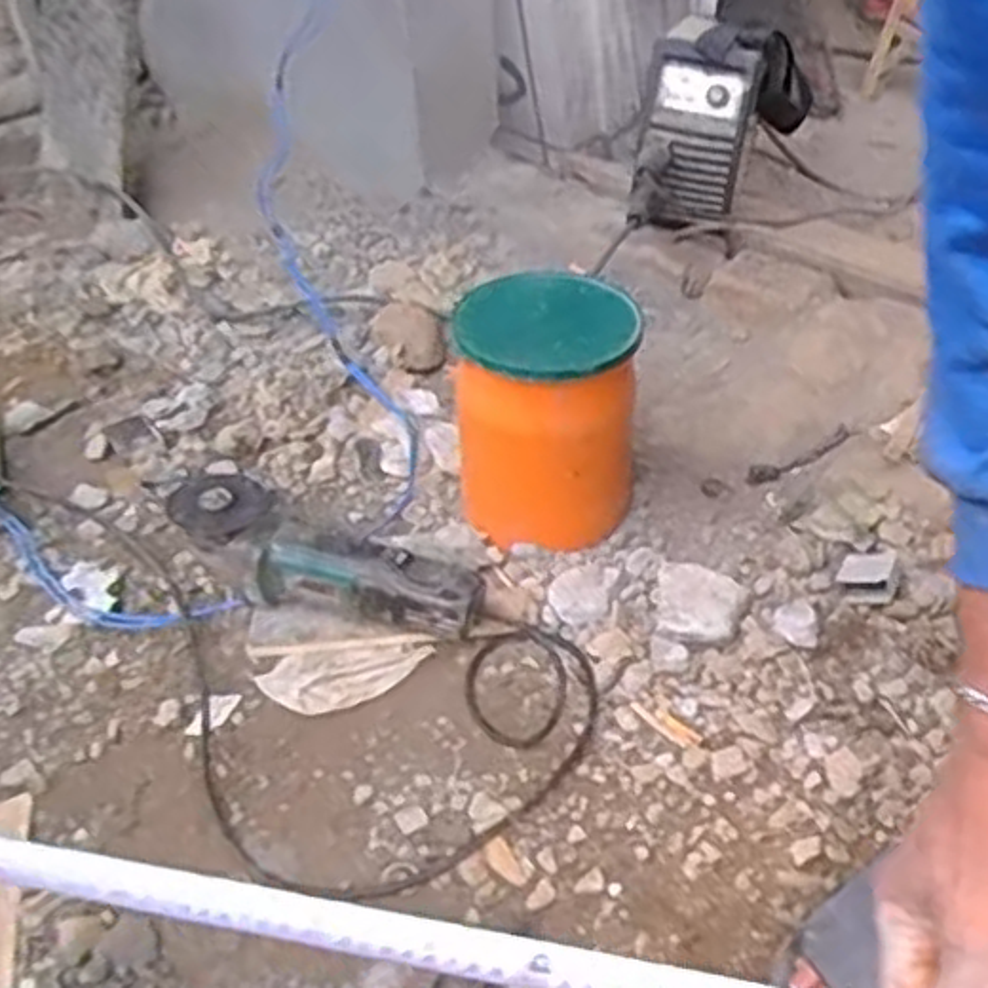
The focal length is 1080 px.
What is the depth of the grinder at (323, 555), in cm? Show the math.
Edges: (166, 504), (471, 631)
Real size: about 28.5 cm
Apparent size = sqrt((471 - 166)^2 + (631 - 504)^2) = 330 px
Depth = focal length * real size / apparent size = 1080 * 28.5 / 330 = 93.3 cm
